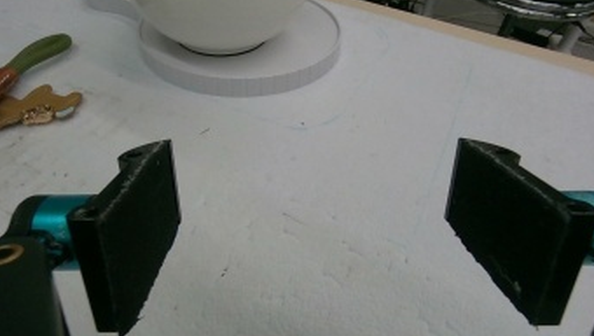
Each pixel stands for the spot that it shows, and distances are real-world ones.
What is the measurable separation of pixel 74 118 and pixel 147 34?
95 millimetres

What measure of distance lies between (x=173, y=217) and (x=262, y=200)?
101mm

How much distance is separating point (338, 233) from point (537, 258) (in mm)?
119

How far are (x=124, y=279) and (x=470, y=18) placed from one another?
2.25 meters

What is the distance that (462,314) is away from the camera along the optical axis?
168 mm

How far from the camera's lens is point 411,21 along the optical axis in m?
0.38

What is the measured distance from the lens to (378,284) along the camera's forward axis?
0.17 m

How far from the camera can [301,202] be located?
0.21 metres

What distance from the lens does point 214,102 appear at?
0.26 metres

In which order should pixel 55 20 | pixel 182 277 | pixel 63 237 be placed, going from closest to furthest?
pixel 63 237, pixel 182 277, pixel 55 20

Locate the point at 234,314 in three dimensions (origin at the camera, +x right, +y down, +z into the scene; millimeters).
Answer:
(-27, 63, 159)

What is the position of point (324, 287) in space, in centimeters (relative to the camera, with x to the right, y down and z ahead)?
(1.2, 5.5, 17.1)

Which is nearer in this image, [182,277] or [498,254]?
[498,254]

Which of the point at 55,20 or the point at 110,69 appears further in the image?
the point at 55,20

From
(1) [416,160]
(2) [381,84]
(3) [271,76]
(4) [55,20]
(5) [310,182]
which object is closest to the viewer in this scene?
(5) [310,182]

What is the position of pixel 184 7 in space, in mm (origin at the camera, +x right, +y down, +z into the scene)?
(-69, -97, 232)

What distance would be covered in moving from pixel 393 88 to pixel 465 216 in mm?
205

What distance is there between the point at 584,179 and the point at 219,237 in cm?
22.1

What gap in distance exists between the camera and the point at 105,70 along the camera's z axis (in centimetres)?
28.2

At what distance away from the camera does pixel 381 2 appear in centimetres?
185.4

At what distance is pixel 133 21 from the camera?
339 millimetres

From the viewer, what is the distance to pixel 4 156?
0.21 meters

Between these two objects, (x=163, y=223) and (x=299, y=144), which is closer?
(x=163, y=223)
